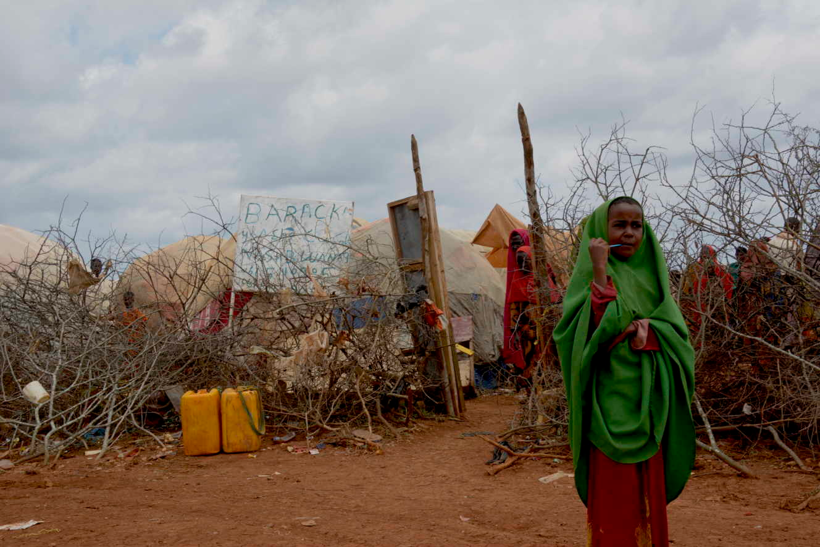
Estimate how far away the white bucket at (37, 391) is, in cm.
645.7
